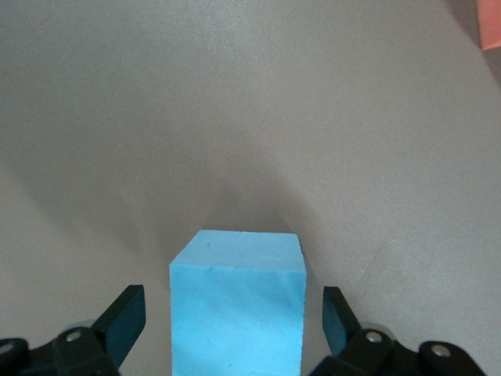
(1) If you reflected this image in a mirror held along its bottom edge, would the reflection show the orange block at (488, 19) to the right or left of the light blue block at (239, 282)?
Solution: Right.
(2) Tap the orange block at (488, 19) on its left side, camera view. Does the orange block at (488, 19) end up farther or closer, relative to the light blue block at (239, 282)?
Solution: Farther.
(3) Cutting away the image from the bottom up, is the light blue block at (239, 282) gone before the orange block at (488, 19)?
Solution: Yes.
